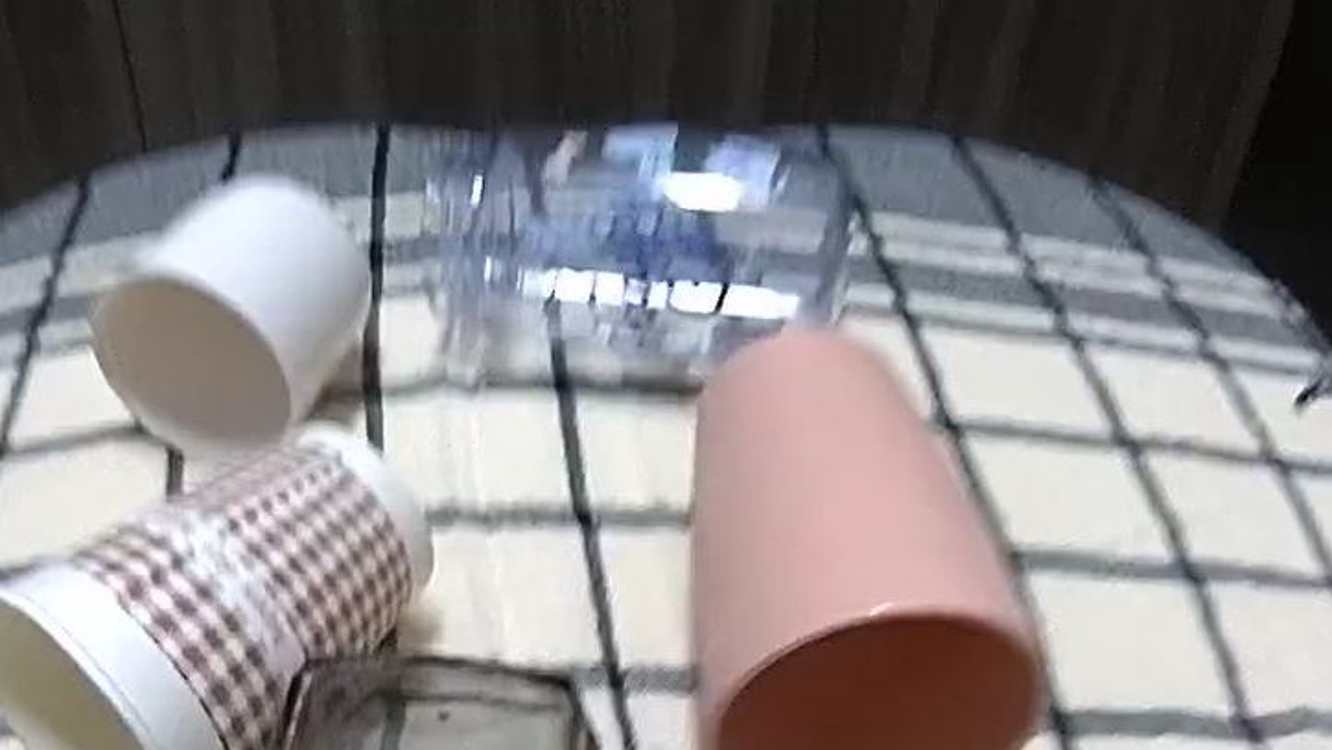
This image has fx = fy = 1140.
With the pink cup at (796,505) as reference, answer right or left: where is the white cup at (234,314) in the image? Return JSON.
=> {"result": "left"}
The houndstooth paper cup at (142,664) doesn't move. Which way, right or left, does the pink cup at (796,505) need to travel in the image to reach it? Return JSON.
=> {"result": "left"}
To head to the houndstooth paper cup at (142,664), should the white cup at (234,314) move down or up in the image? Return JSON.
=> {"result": "down"}
